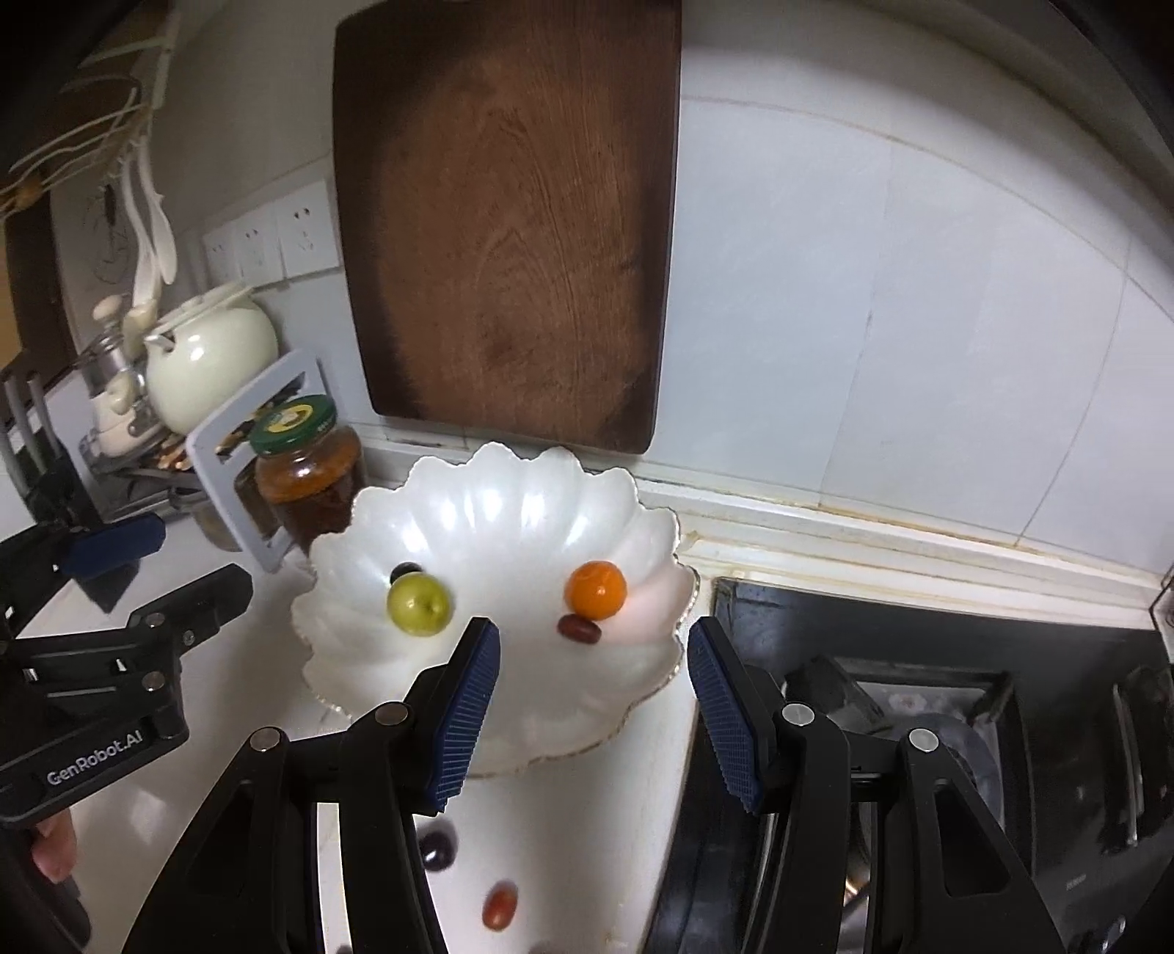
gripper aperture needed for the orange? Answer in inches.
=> 1.7 inches
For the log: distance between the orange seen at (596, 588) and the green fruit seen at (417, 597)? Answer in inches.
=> Just about 5.0 inches.
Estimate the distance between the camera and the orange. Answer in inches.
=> 12.3 inches from the camera.
